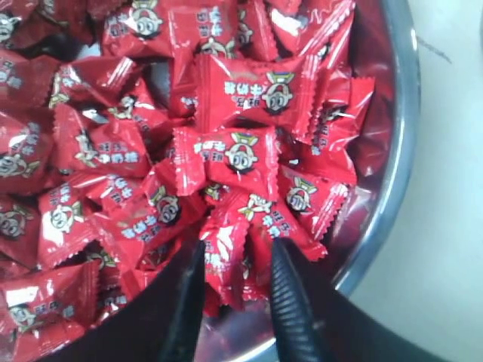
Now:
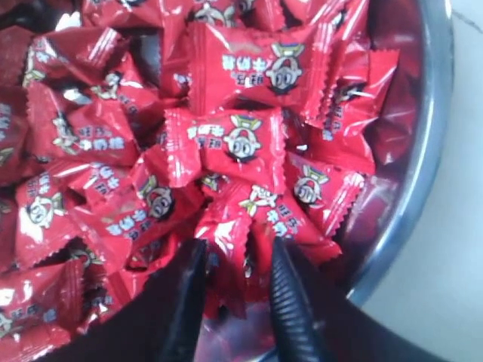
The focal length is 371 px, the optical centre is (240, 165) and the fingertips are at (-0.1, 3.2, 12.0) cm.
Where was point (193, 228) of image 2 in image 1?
[197, 233]
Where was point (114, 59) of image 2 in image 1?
[129, 84]
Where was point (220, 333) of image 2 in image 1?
[220, 332]
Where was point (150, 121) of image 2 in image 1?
[160, 138]
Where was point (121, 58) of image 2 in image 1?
[135, 83]
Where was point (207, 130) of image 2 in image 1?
[211, 145]
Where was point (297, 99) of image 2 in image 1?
[289, 119]
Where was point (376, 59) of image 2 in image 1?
[356, 85]
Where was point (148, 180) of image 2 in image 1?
[158, 190]
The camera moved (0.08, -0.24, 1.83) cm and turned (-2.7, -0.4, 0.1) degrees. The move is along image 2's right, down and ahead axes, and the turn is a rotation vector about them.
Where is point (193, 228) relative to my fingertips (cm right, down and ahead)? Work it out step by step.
Same point in image 1: (197, 233)
Lens distortion: small
With the camera's turn undone = (197, 233) rotated by (2.7, 0.4, -0.1) degrees = (200, 215)
Shift in y = 215 − 228 = -13 px
Pixels from centre = 215 − 165 = 50 px
Depth = (focal length × move down − pixels from centre × move ahead) / shift = (371 × (-0.24) − 50 × 1.83) / (-13) = (-89.04 − 91.5) / (-13) = -180.54 / (-13) = 13.9 cm
Right of the camera = (x − centre x) × depth / focal length = (193 − 240) × 13.9 / 371 = -1.8 cm
Down from the camera = (y − centre y) × depth / focal length = (228 − 165) × 13.9 / 371 = 2.4 cm
Offset = (right, down, depth) − fingertips = (-1.8, 2.4, 13.9) − (-0.1, 3.2, 12.0) = (-1.7, -0.8, 1.9) cm
Between the fingers? no
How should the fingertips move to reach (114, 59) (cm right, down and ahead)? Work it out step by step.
Same point in image 1: (129, 84)
Lens distortion: small
With the camera's turn undone = (129, 84) rotated by (2.7, 0.4, -0.1) degrees = (130, 66)
Shift in x = 130 − 114 = 16 px
Pixels from centre = 130 − 240 = -110 px
Depth = (focal length × move right − pixels from centre × move ahead) / shift = (371 × 0.08 − (-110) × 1.83) / 16 = (29.68 − (-201.3)) / 16 = 230.98 / 16 = 14.4 cm
Right of the camera = (x − centre x) × depth / focal length = (114 − 240) × 14.4 / 371 = -4.9 cm
Down from the camera = (y − centre y) × depth / focal length = (59 − 165) × 14.4 / 371 = -4.1 cm
Offset = (right, down, depth) − fingertips = (-4.9, -4.1, 14.4) − (-0.1, 3.2, 12.0) = (-4.8, -7.3, 2.4) cm
Between the fingers? no
